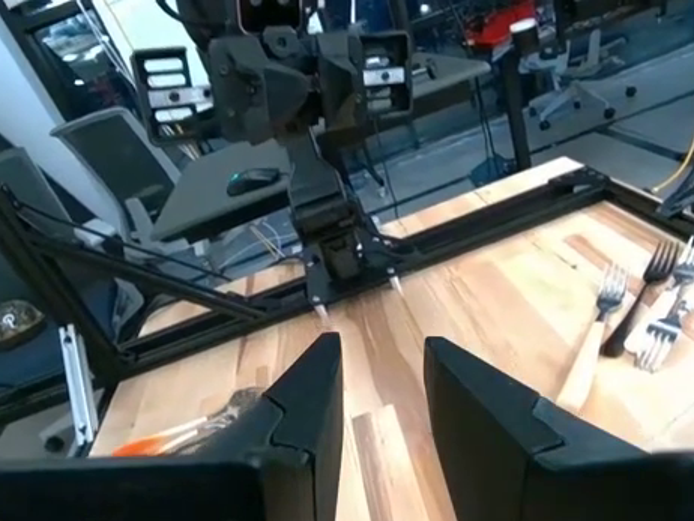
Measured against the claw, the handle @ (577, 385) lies right.
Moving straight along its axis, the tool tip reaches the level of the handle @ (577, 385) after 10 inches.
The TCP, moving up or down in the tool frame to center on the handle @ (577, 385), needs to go 7 inches down.
